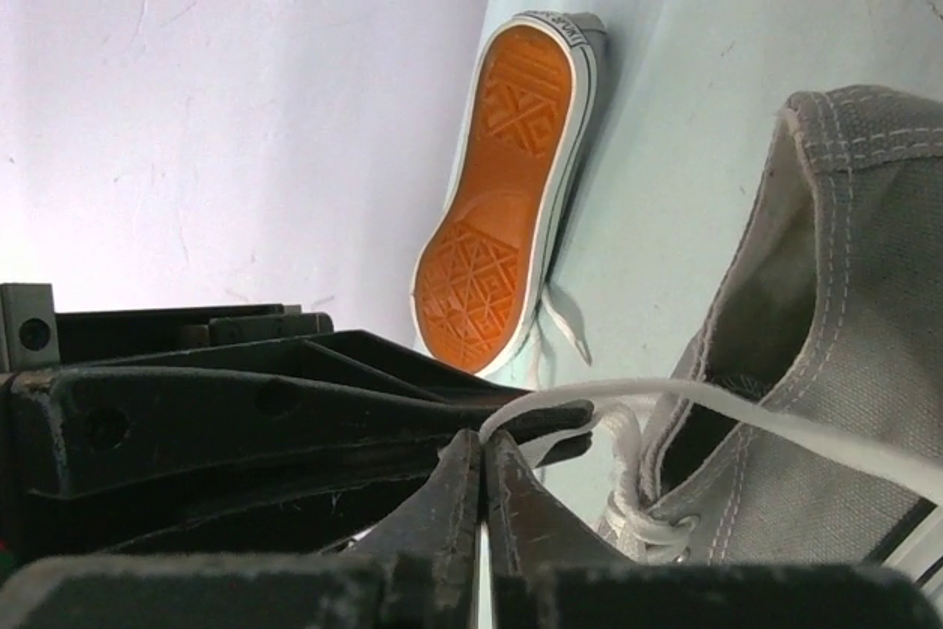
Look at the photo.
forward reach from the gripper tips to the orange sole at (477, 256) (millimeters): 228
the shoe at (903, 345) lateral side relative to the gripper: right
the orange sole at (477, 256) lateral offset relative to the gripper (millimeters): 4 to the left
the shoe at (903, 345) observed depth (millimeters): 127
